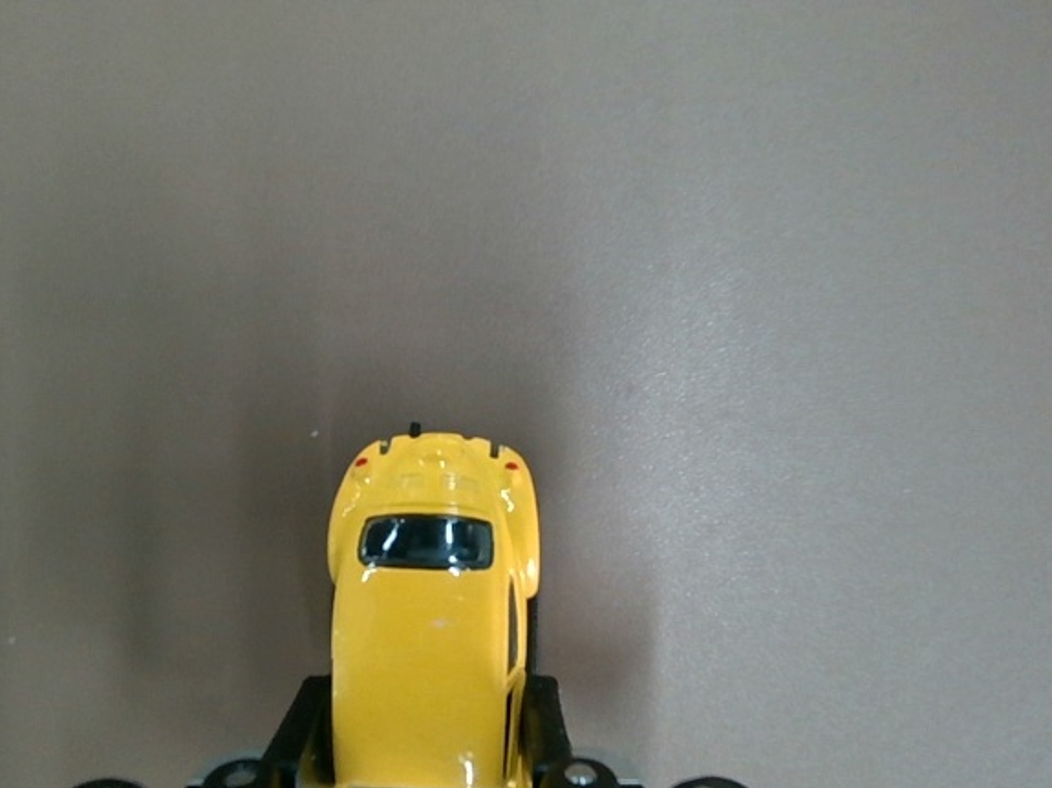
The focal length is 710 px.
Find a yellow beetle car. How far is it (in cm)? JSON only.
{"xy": [436, 520], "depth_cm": 12.6}
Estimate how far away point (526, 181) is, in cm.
15.8
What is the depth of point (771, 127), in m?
0.15
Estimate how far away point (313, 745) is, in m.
0.14
